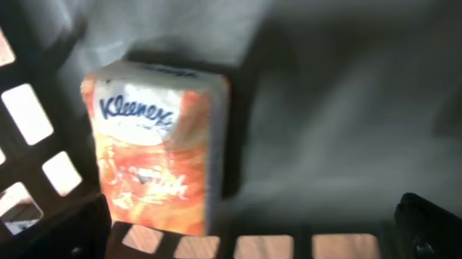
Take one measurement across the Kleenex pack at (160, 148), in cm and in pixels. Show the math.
Physical span ≈ 5.4 cm
Edge pixels: (94, 141), (222, 155)
Apparent span = sqrt((222 - 94)^2 + (155 - 141)^2) = 129 px
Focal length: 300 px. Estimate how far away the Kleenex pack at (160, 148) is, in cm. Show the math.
Distance from the camera = focal length * physical span / apparent span = 300 * 5.4 / 129 = 12.6 cm
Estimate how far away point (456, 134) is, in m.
0.120
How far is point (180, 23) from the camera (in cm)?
12.7
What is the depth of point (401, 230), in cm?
9.2
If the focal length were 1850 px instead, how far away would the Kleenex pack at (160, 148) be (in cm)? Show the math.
Distance from the camera = focal length * physical span / apparent span = 1850 * 5.4 / 129 = 77.4 cm
